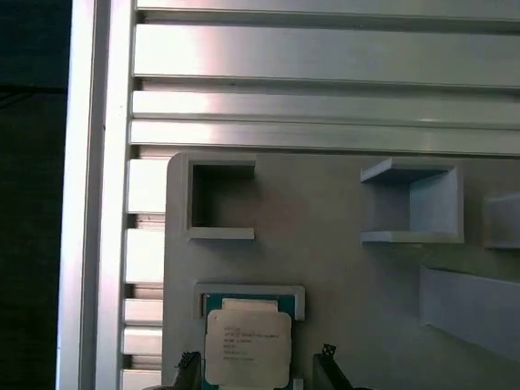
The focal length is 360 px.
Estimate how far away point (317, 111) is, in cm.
20.9
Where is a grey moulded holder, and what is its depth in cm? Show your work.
Pixel: (415, 196)
Endpoints: (367, 200), (463, 200)
Span in pixels = 463 - 367 = 96 px
True span ~ 5.0 cm
Depth = focal length * true span / span in pixels = 360 * 5.0 / 96 = 18.8 cm
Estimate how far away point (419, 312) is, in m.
0.20
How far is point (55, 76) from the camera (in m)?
1.07
